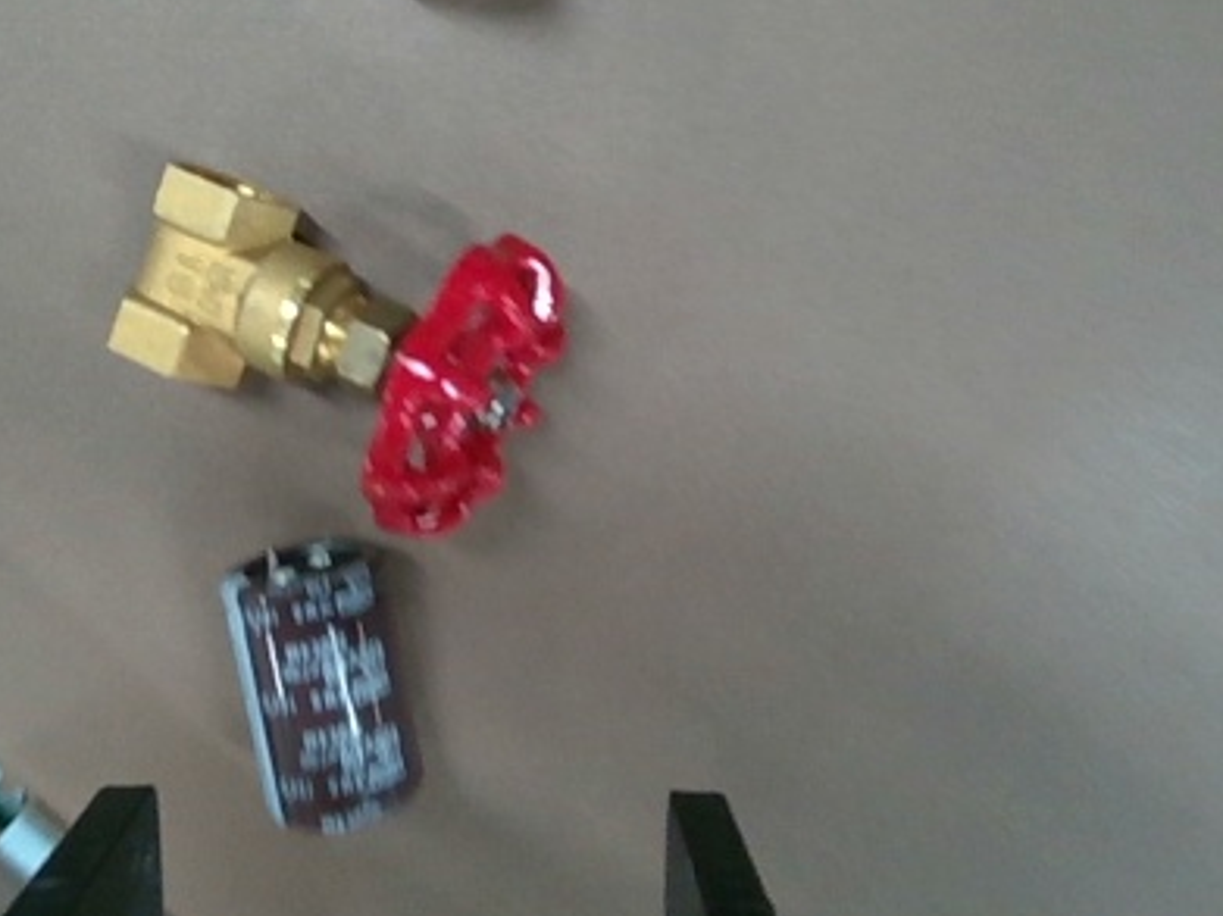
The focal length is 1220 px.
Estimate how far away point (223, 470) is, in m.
0.233
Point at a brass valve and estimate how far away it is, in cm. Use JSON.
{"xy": [229, 295], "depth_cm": 20.3}
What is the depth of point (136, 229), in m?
0.225
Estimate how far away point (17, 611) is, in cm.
24.1
